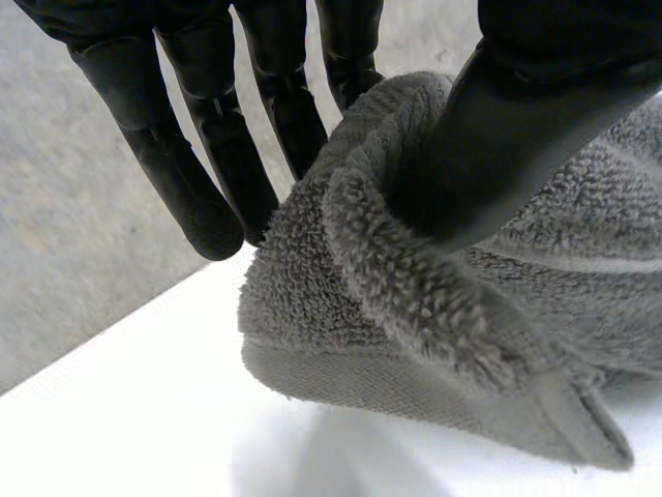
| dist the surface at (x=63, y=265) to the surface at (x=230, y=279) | 21.9 centimeters |
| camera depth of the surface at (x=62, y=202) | 51.6 centimeters |
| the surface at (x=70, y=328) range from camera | 55.0 centimeters |
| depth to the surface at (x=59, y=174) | 50.7 centimeters |
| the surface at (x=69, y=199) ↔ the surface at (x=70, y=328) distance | 17.7 centimeters |
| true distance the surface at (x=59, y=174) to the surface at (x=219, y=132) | 48.1 centimeters |
